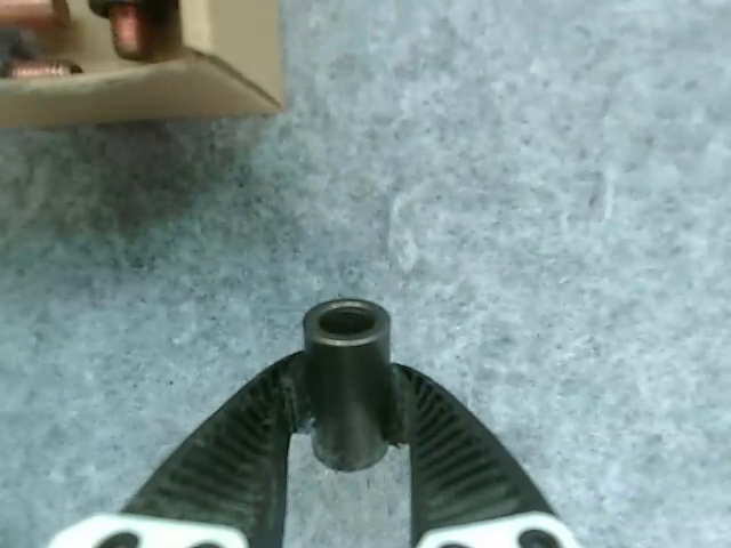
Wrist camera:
(1) From the camera, how far is the spot at pixel [377, 230] (centimetres)? Number only.
Solution: 14.2
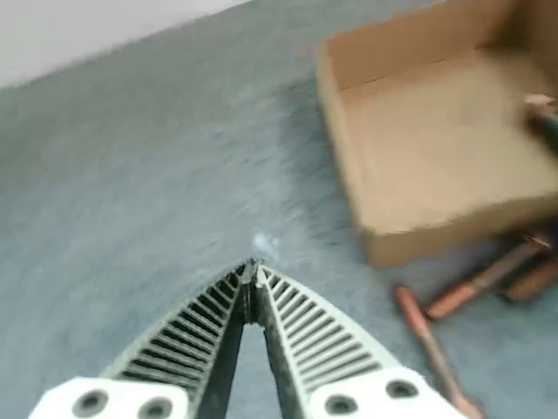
(2) From the camera, how far is the spot at pixel [289, 247] (centimetres)? Number only.
Solution: 26.1
